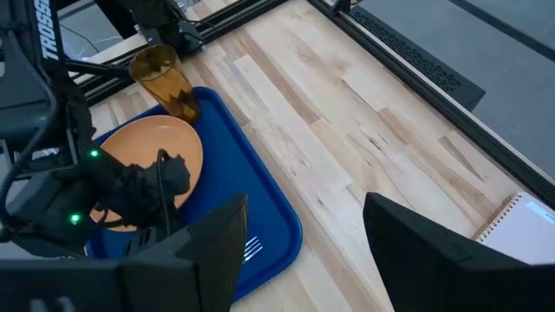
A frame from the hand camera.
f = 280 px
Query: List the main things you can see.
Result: Robot arm, gripper fingers, tray, plate, cup, fork, notebook, table
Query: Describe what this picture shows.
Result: A black robot arm reaches over an orange plate on a blue tray, with an amber cup and a fork also on the tray, on a light wooden table with a spiral notebook at the side.
Query: Which would the camera see as farther away: the spot at pixel 101,45 or the spot at pixel 526,19?
Result: spot at pixel 101,45
Query: How far does the camera sit from the amber cup at 165,80 in m? Number only.
Result: 0.520
Query: Which of the two, the spot at pixel 163,172 or the spot at pixel 246,258, is further from the camera?
Result: spot at pixel 246,258
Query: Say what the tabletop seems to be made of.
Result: Light-coloured wood
